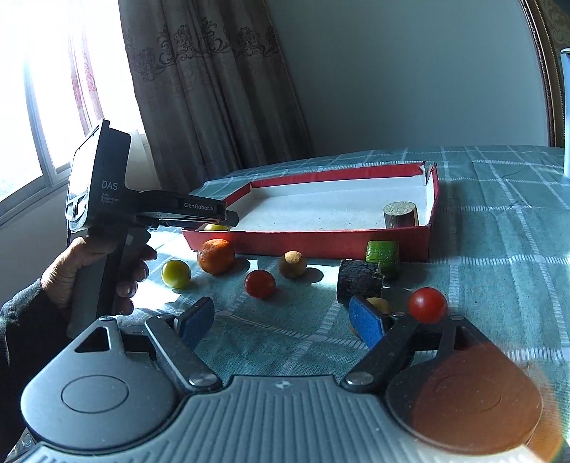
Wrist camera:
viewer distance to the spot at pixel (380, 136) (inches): 44.1
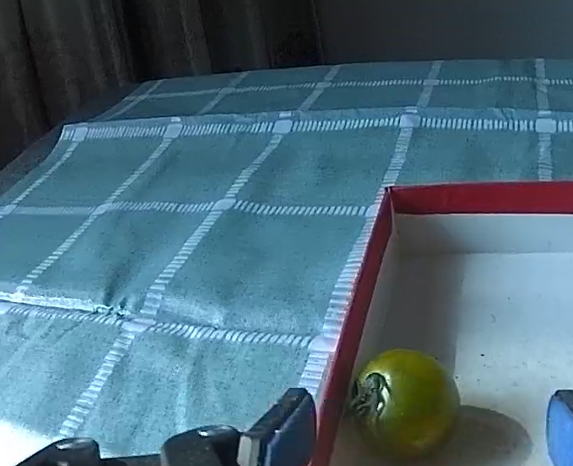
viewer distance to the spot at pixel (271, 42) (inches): 46.7
